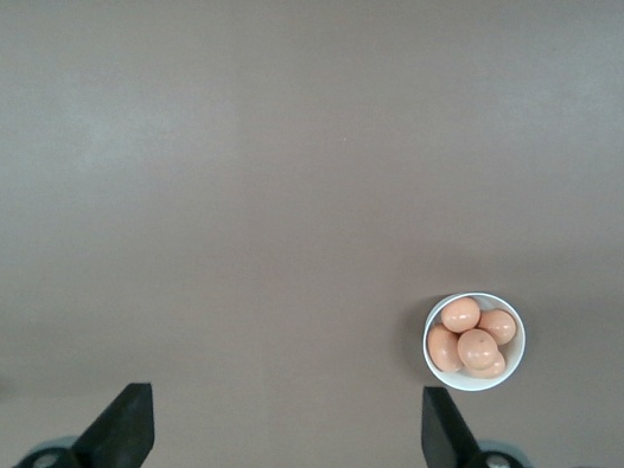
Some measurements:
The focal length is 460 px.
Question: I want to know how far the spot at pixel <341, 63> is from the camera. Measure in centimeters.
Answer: Around 53.3 centimeters.

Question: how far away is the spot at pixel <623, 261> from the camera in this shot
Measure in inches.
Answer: 21.7 inches, roughly.

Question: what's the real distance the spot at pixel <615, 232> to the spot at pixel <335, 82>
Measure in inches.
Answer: Just about 15.2 inches.

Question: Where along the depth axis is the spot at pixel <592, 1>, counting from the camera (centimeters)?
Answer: Approximately 51.5 centimeters.

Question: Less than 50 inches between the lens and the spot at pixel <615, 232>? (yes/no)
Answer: Yes.

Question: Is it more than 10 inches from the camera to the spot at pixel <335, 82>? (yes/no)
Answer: Yes.

